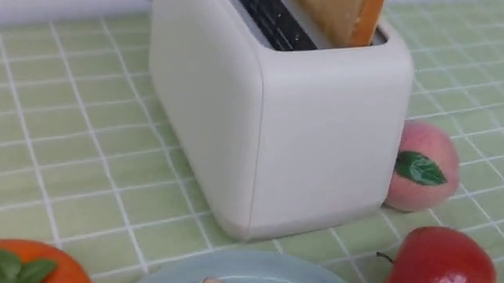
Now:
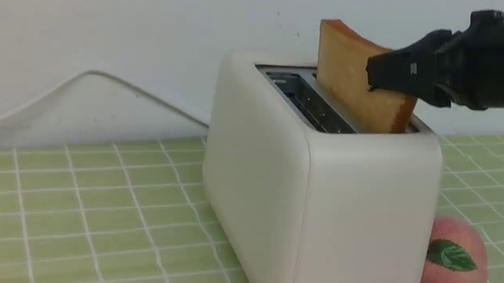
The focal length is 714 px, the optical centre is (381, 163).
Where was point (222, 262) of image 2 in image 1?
[177, 171]
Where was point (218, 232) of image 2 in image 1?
[172, 133]
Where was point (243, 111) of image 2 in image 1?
[189, 10]
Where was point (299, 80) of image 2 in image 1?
out of view
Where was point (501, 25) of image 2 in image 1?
moved
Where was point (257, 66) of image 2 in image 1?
out of view
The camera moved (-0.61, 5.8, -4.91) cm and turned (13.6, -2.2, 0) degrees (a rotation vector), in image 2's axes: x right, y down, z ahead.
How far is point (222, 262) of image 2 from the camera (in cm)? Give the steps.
Same point in image 1: (177, 171)
Lens distortion: small
With the camera's turn undone = (177, 171) rotated by (-13.6, 2.2, 0) degrees = (201, 343)
Disparity in y = 343 - 262 = 81 px
Pixels from centre = 343 - 163 = 180 px
Depth = (focal length * move down - pixels from centre * move ahead) / disparity = (714 * 5.8 - 180 * (-4.91)) / 81 = (4141.2 - (-883.8)) / 81 = 5025 / 81 = 62.0 cm
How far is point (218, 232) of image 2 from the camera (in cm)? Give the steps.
Same point in image 1: (172, 133)
Lens distortion: small
With the camera's turn undone = (172, 133) rotated by (-13.6, 2.2, 0) degrees = (198, 304)
Disparity in y = 304 - 232 = 72 px
Pixels from centre = 304 - 163 = 141 px
Depth = (focal length * move down - pixels from centre * move ahead) / disparity = (714 * 5.8 - 141 * (-4.91)) / 72 = (4141.2 - (-692.31)) / 72 = 4833.51 / 72 = 67.1 cm
